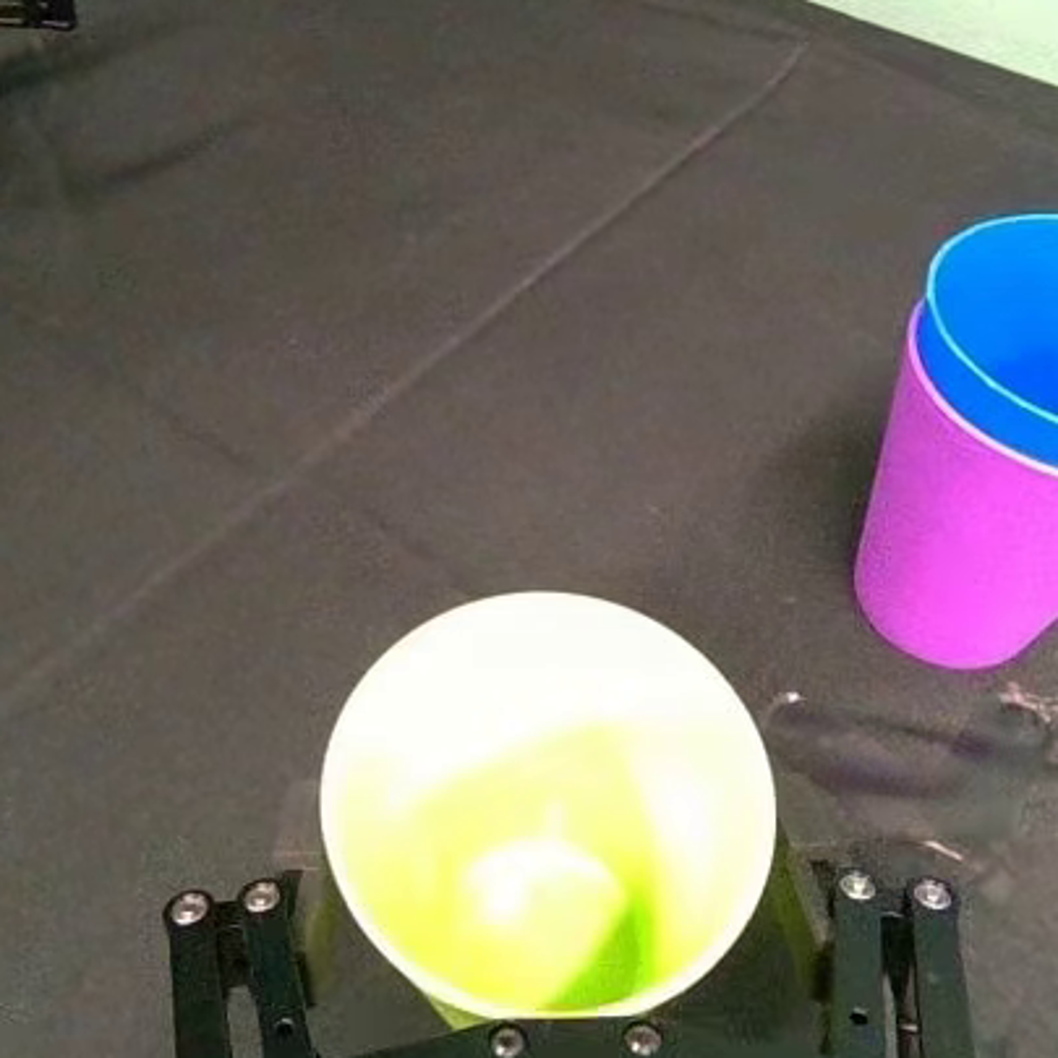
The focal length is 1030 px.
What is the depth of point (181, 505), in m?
0.285
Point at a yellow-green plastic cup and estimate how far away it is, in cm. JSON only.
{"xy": [552, 787], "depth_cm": 18.1}
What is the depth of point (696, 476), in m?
0.288
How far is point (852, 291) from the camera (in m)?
0.337
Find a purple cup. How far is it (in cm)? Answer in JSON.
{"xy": [986, 539], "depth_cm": 20.4}
